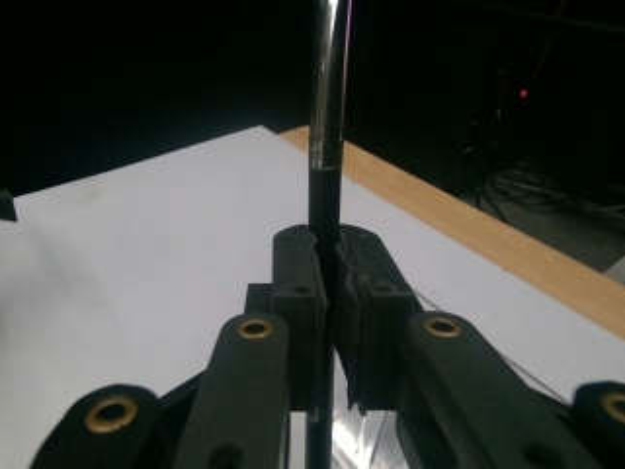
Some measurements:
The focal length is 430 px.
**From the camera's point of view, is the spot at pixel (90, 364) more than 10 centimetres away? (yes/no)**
Yes.

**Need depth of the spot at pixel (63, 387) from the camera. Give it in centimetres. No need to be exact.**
Looks like 28 centimetres.

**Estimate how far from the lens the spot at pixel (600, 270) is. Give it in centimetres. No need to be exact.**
It's about 145 centimetres away.

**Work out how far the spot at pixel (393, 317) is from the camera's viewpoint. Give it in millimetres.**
Roughly 76 millimetres.

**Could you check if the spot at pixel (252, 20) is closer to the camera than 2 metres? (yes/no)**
Yes.

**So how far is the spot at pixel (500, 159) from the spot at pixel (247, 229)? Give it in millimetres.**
That's roughly 1721 millimetres.

